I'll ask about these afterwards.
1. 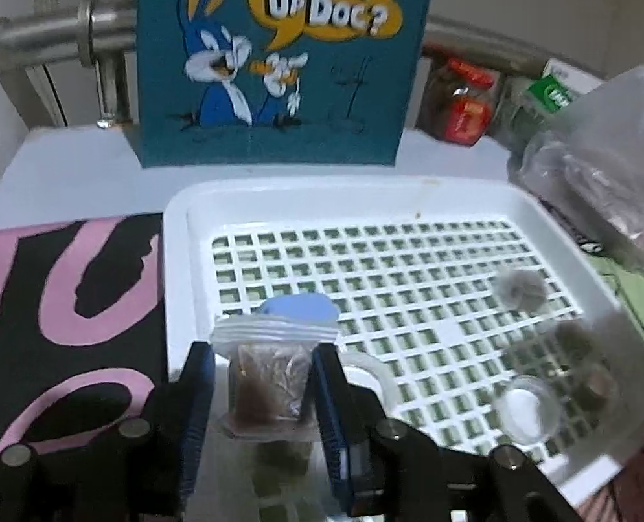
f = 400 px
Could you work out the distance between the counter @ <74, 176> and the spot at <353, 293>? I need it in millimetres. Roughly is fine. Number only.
264
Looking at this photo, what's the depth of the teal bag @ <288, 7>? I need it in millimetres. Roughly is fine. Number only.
290
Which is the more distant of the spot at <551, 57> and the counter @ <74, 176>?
spot at <551, 57>
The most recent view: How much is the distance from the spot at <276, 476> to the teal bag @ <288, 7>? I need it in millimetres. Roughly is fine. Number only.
338
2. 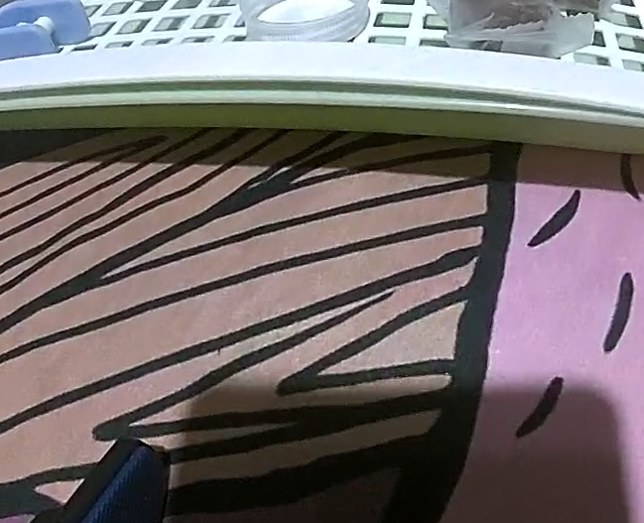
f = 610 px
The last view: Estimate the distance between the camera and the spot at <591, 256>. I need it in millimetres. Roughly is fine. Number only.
135
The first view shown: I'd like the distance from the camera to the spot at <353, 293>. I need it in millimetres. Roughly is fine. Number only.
244
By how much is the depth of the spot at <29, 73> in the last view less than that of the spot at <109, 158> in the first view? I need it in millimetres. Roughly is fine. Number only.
179
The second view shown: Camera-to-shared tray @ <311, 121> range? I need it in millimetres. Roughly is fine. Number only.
161
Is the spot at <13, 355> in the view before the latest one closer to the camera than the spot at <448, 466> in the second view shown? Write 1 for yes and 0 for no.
0
